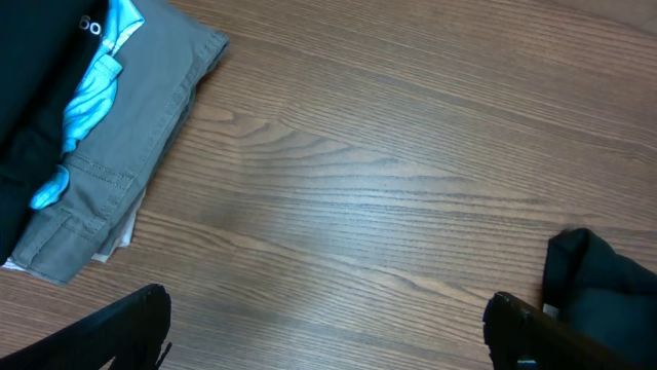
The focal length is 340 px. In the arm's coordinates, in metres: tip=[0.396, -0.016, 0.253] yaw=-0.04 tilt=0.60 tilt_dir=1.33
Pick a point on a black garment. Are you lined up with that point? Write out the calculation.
Black garment: pixel (598, 287)
Going straight down, the gripper lands at: (294, 249)
Offset right in the image ≈ 0.324 m
Offset up in the image ≈ -0.036 m
Image right, in the arm's axes = (cos(yaw), sin(yaw)) = (cos(-0.04), sin(-0.04)) = (0.999, -0.040)
Image up, in the arm's axes = (-sin(yaw), cos(yaw)) = (0.040, 0.999)
Move = offset right × image right + offset up × image up = 0.324 × (0.999, -0.040) + (-0.036) × (0.040, 0.999) = (0.322, -0.049) m
Goal = tip + move = (0.396, -0.016) + (0.322, -0.049) = (0.718, -0.065) m
Length of the move = √(0.322² + (-0.049)²) = 0.326 m
Lined up (within 0.02 m)? 0.326 ≥ 0.02, so no
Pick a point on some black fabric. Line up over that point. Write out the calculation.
Black fabric: pixel (48, 47)
Going straight down, the gripper lands at: (294, 249)
Offset right in the image ≈ -0.182 m
Offset up in the image ≈ 0.147 m
Image right, in the arm's axes = (cos(yaw), sin(yaw)) = (cos(-0.04), sin(-0.04)) = (0.999, -0.040)
Image up, in the arm's axes = (-sin(yaw), cos(yaw)) = (0.040, 0.999)
Move = offset right × image right + offset up × image up = -0.182 × (0.999, -0.040) + 0.147 × (0.040, 0.999) = (-0.176, 0.154) m
Goal = tip + move = (0.396, -0.016) + (-0.176, 0.154) = (0.220, 0.138) m
Length of the move = √((-0.176)² + 0.154²) = 0.234 m
Lined up already (within 0.02 m)? 0.234 ≥ 0.02, so no
